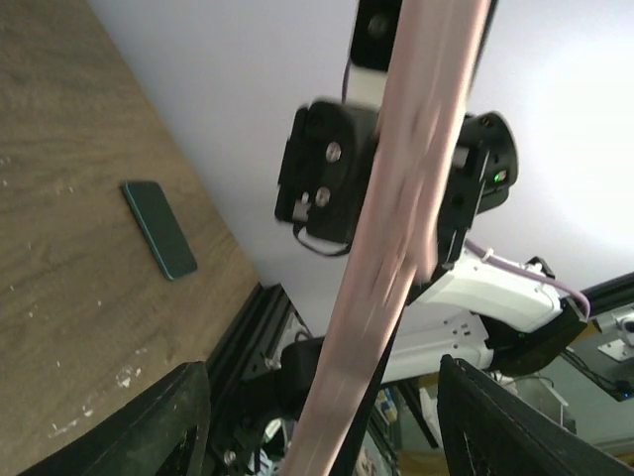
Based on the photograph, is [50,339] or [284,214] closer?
[284,214]

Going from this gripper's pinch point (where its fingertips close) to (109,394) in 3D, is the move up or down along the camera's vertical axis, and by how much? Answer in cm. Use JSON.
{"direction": "down", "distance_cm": 11.2}

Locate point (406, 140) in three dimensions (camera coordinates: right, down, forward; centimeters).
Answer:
(1.5, -1.7, 6.6)

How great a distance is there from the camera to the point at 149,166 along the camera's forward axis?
1.937 feet

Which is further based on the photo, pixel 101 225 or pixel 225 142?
pixel 225 142

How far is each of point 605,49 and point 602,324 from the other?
495 millimetres

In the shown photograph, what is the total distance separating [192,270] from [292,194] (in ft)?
1.314

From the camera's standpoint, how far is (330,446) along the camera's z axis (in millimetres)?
100

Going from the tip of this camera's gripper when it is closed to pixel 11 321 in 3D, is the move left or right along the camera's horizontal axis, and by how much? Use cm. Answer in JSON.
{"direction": "left", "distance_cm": 25.9}

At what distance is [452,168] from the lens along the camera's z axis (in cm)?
20.4

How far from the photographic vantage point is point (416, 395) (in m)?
1.340

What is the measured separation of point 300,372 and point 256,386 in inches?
3.39

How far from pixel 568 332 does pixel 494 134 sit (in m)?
0.268

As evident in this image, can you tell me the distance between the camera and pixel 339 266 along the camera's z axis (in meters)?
0.796

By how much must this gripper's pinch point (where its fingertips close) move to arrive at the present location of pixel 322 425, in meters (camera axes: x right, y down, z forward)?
(0.000, 0.012, 0.003)

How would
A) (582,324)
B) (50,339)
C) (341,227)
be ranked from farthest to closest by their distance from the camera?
(582,324)
(50,339)
(341,227)

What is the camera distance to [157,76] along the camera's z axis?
2.347 feet

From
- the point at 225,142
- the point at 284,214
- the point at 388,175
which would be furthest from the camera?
the point at 225,142

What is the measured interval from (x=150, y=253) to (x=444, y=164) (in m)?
0.507

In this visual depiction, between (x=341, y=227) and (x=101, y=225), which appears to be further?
(x=101, y=225)

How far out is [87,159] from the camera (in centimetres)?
48.0

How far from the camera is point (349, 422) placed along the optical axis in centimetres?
9.7

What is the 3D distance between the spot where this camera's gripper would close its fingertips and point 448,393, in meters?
0.029

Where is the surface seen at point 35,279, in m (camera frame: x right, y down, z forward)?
(-0.264, 0.035, 0.354)

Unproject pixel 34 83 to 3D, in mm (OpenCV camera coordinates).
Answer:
(-341, -187, 456)

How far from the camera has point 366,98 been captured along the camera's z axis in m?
0.201

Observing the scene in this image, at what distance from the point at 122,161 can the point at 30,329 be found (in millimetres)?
283
